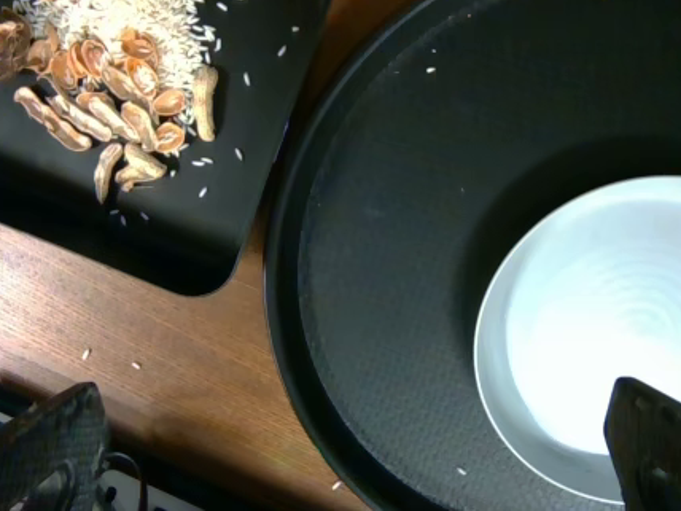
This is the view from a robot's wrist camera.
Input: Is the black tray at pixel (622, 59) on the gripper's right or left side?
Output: right
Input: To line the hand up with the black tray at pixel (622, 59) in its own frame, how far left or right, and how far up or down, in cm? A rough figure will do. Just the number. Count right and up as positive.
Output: [14, 3]
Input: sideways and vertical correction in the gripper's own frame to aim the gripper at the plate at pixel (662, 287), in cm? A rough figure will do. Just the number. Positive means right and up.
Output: [17, -8]
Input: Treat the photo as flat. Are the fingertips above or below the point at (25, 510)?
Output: above
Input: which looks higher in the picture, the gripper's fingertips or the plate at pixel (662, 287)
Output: the plate at pixel (662, 287)
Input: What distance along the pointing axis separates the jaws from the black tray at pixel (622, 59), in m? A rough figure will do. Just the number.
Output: 0.21
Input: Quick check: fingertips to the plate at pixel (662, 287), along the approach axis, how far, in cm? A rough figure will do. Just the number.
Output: 17
